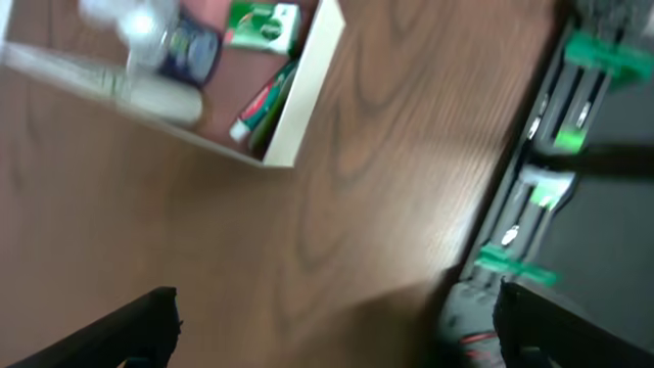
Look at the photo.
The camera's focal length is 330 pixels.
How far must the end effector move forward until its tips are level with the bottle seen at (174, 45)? Roughly 30.9 cm.
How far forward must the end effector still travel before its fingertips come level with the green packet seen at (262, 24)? Roughly 36.4 cm.
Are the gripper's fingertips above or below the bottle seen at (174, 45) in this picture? Below.
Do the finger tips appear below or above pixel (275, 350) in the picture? Above.
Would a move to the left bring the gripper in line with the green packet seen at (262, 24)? Yes.
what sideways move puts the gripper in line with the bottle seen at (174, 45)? Left by 16.5 cm.
